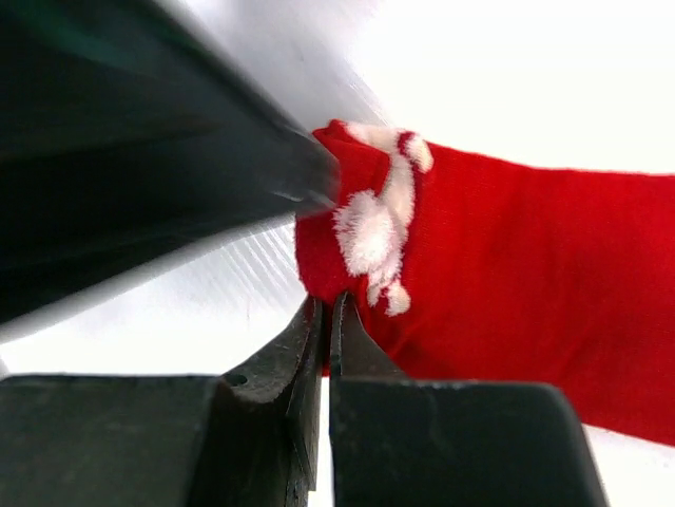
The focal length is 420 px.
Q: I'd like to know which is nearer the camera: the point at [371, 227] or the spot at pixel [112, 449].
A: the spot at pixel [112, 449]
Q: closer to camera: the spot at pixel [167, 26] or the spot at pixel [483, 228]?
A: the spot at pixel [167, 26]
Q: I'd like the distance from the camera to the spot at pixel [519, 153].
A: 0.133 metres
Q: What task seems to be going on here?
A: A gripper is handling a piece of soft fabric, perhaps to fold or roll it.
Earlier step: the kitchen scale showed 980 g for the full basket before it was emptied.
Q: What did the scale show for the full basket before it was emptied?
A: 980 g
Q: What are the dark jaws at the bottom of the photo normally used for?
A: Gripping and holding things
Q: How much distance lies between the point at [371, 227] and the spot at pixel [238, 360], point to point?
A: 0.089 metres
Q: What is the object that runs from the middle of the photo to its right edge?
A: Red cloth item with fuzzy white patches, possibly a sock
